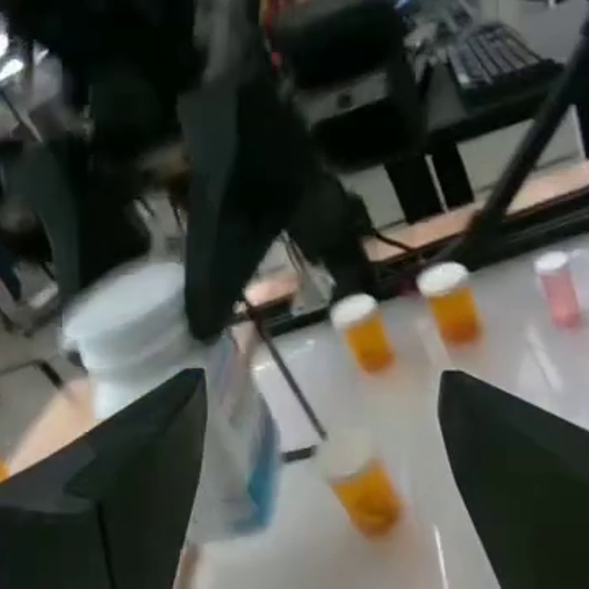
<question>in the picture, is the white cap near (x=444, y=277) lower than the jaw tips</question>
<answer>no</answer>
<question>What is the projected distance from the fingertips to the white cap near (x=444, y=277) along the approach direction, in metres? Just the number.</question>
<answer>0.383</answer>
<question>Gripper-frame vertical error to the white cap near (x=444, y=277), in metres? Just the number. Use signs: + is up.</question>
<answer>-0.096</answer>
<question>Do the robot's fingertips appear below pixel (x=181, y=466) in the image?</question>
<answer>no</answer>
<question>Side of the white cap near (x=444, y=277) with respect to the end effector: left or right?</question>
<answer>right</answer>
